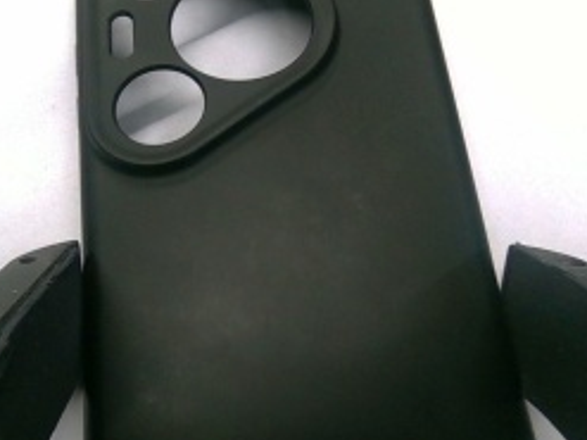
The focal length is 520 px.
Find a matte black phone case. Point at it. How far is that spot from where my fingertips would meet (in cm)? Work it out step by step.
Where the fingertips would meet: at (283, 275), depth ≈ 11.2 cm
Matte black phone case: at (310, 419), depth ≈ 8.2 cm
Forward = object depth - fingertip depth = 8.2 - 11.2 = -3.0 cm
Right of the fingertips ≈ 0.2 cm
Down from the fingertips ≈ 2.2 cm
Total distance = √(forward² + right² + down²) = √((-3.0)² + 0.2² + 2.2²) = 3.7 cm
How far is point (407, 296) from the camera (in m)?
0.09
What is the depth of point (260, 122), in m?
0.09
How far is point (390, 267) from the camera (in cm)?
8.7
